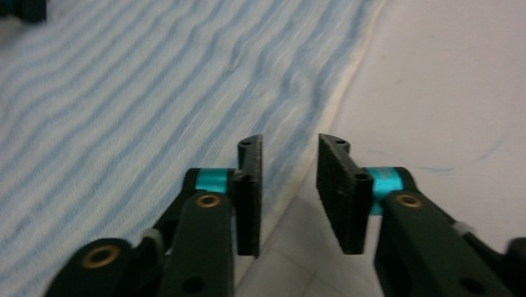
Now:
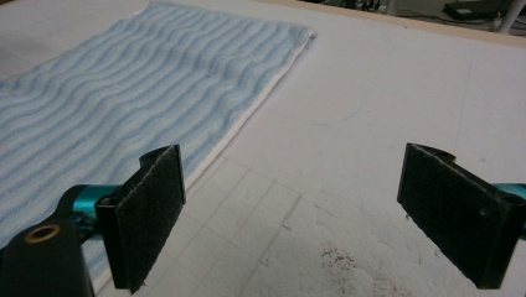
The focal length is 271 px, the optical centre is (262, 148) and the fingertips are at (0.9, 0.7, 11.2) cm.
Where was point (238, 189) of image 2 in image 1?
out of view
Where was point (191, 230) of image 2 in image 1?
out of view
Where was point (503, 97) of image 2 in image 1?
out of view
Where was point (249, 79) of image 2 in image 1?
[302, 78]
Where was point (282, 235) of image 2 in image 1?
out of view
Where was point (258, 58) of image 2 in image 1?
[310, 26]
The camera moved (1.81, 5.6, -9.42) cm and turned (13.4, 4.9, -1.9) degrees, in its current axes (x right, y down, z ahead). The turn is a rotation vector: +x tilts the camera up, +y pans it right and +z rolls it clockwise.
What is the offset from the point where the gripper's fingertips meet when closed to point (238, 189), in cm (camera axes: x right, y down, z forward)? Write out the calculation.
In image 1: out of view, so can't triangulate
Depth by eye: about 17.1 cm
Right of the camera = (x - centre x) * depth / focal length = (238 - 262) * 17.1 / 271 = -1.5 cm
Down from the camera = (y - centre y) * depth / focal length = (189 - 148) * 17.1 / 271 = 2.6 cm
Offset = (right, down, depth) - fingertips = (-1.5, 2.6, 17.1) - (0.9, 0.7, 11.2) = (-2.4, 1.9, 5.9) cm
Would the fingertips close on that exact spot? no
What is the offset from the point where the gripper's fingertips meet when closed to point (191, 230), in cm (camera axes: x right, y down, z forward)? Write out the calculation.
In image 1: out of view, so can't triangulate
Depth by eye: about 15.4 cm
Right of the camera = (x - centre x) * depth / focal length = (191 - 262) * 15.4 / 271 = -4.0 cm
Down from the camera = (y - centre y) * depth / focal length = (230 - 148) * 15.4 / 271 = 4.7 cm
Offset = (right, down, depth) - fingertips = (-4.0, 4.7, 15.4) - (0.9, 0.7, 11.2) = (-4.9, 4.0, 4.2) cm
Would the fingertips close on that exact spot? no
